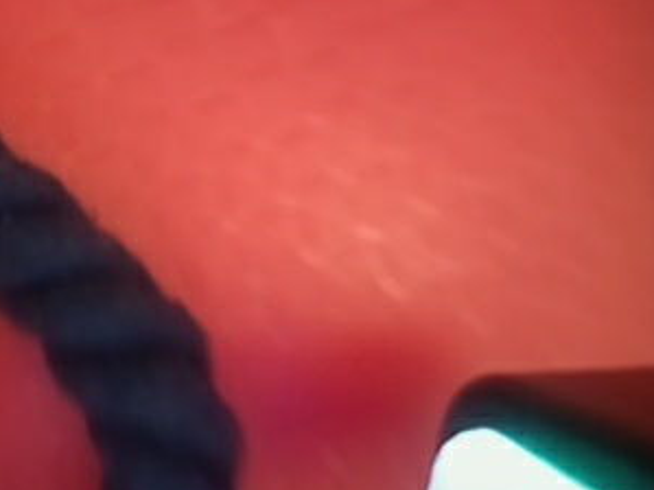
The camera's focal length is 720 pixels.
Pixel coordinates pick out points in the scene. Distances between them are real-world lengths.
A straight line from pixel (534, 204) to pixel (143, 416) would be 3 inches long.
The camera sees pixel (462, 333) at a depth of 5 inches.
The distance between the lens and pixel (346, 47) is 5 inches.
The photo places pixel (453, 88) at a depth of 5 inches.
From where the picture was taken, pixel (466, 241) is about 5 inches away.
From the viewpoint of this photo, pixel (152, 149) is 4 inches away.
Pixel (453, 88) and pixel (466, 241) are 1 inch apart.
